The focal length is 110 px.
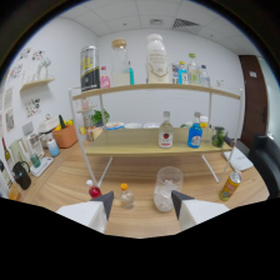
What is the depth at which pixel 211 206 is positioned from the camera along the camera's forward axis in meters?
0.06

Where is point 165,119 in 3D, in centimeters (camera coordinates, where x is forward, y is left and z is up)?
(27.1, -6.5, 5.5)

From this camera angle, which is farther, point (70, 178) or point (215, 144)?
point (70, 178)

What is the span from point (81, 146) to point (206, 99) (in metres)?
2.33

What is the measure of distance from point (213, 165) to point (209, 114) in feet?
0.78

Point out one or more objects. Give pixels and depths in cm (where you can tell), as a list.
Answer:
- two-tier shelf rack [156,145]: 31.5 cm
- blue bottle [195,134]: 26.5 cm
- yellow can [230,185]
- small orange-capped bottle [126,198]: 26.3 cm
- wooden table [144,215]: 26.2 cm
- red label [165,133]: 27.2 cm

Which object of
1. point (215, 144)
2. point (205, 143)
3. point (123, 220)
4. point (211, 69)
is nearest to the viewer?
point (123, 220)

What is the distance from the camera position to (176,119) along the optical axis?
80.93 inches

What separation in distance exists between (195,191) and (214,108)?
2265 mm

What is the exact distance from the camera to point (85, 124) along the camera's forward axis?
2.339 ft

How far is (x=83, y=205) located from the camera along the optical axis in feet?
0.25

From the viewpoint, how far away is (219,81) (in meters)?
1.58

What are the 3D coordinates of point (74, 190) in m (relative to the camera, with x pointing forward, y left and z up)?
(0.343, 0.261, -0.198)

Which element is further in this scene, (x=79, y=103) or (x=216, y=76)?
(x=216, y=76)

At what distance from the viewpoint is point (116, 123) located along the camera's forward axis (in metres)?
0.74

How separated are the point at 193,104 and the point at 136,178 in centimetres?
201.3

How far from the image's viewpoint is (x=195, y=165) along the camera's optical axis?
0.45 m

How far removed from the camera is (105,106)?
204.0cm
